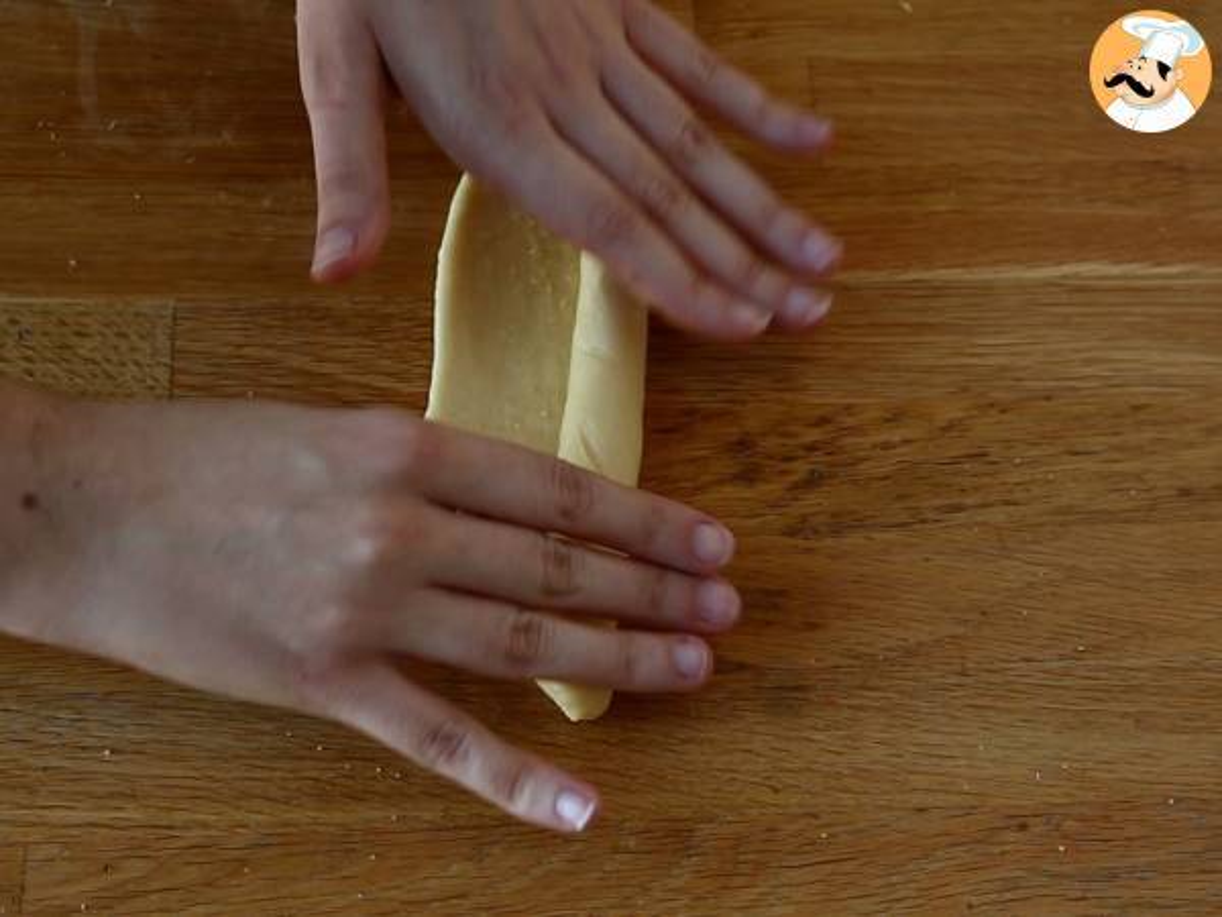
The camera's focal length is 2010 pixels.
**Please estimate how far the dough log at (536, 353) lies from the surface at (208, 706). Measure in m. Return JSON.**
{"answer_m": 0.127}

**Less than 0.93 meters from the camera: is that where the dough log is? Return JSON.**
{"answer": true}

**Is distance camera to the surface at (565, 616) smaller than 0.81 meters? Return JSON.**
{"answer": true}

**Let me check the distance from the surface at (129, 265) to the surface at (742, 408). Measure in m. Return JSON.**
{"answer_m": 0.175}

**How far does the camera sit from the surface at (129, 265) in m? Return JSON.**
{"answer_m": 0.559}

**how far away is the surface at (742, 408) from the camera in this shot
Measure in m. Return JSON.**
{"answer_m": 0.553}

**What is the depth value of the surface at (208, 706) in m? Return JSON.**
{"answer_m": 0.519}

